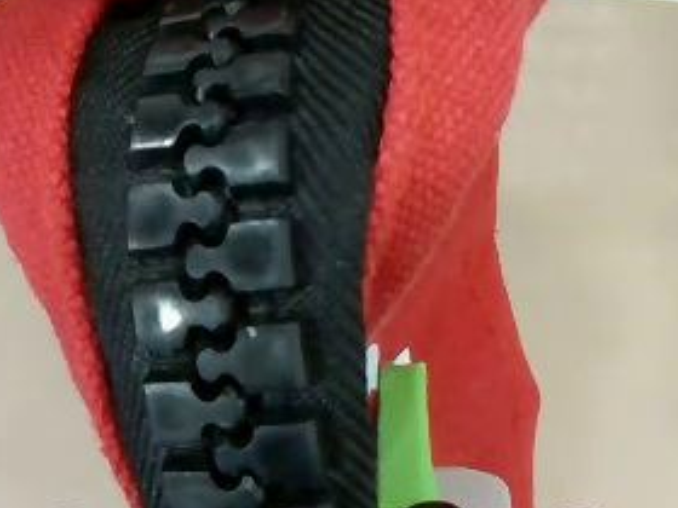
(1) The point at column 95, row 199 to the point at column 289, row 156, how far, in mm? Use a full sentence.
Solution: Measured in 3D, the distance from the point at column 95, row 199 to the point at column 289, row 156 is 18 millimeters.
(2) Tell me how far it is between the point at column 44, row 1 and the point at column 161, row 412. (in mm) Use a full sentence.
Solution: Going straight from the point at column 44, row 1 to the point at column 161, row 412 covers 42 millimeters.
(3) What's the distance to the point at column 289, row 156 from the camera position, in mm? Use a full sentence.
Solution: The distance from the camera to the point at column 289, row 156 is 65 millimeters.
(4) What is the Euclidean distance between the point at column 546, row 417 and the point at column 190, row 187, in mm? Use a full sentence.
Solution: The vector from the point at column 546, row 417 to the point at column 190, row 187 has a length of 312 millimeters.
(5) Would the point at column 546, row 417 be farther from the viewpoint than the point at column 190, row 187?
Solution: Yep.
